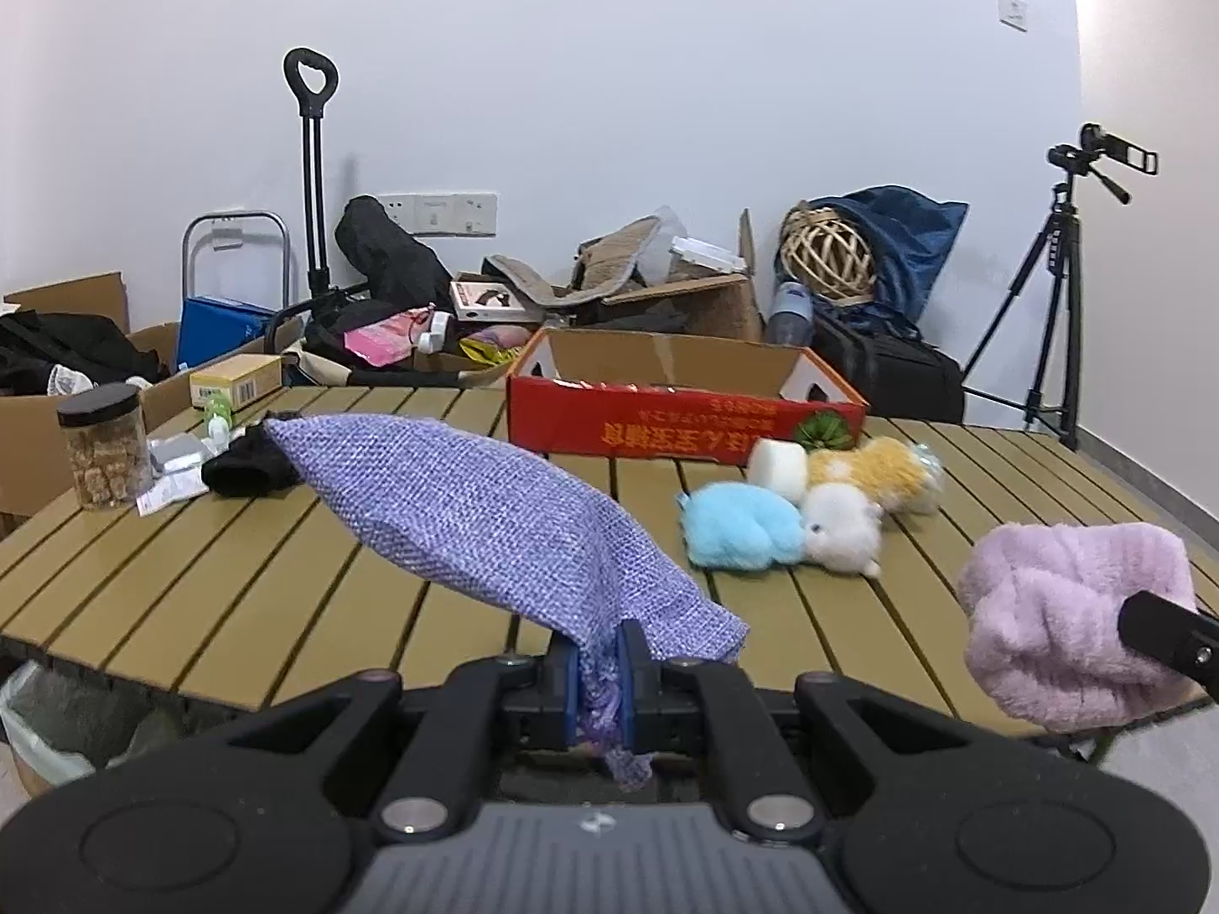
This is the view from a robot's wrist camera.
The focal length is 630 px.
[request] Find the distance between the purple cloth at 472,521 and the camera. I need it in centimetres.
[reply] 14.0 cm
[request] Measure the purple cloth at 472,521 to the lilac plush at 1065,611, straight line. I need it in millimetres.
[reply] 178 mm
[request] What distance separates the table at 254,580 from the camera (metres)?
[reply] 0.372 m
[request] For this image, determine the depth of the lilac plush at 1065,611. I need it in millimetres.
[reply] 154 mm
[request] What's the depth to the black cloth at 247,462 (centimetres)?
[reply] 45.3 cm
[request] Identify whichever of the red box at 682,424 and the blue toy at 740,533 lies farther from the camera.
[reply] the red box
